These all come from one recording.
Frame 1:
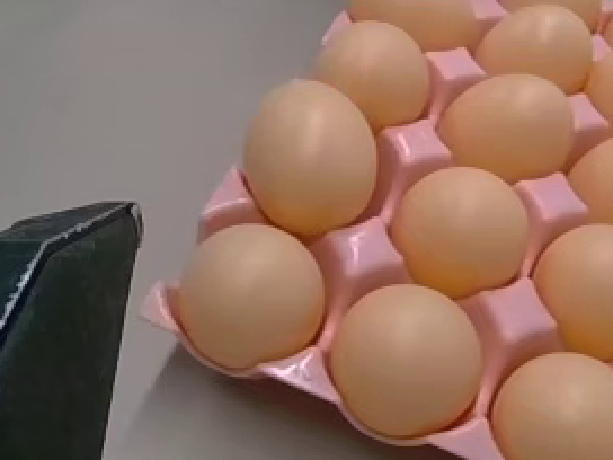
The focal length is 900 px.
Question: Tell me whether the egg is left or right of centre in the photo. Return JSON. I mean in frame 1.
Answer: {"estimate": "right"}

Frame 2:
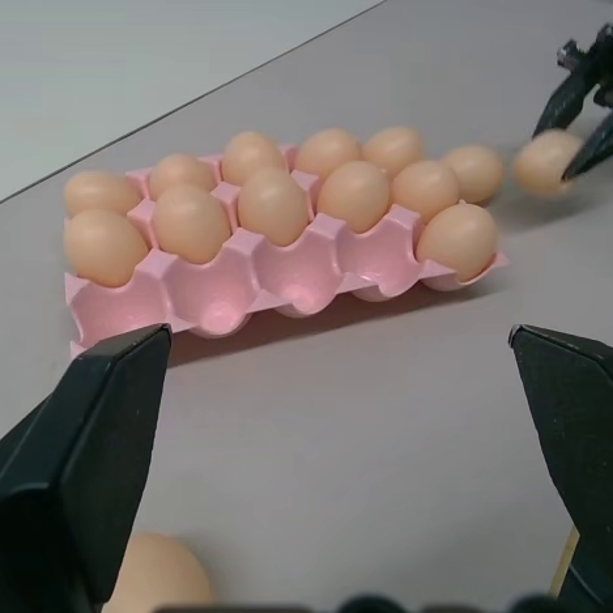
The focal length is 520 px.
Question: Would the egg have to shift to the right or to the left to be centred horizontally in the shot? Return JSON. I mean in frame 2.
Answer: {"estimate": "right"}

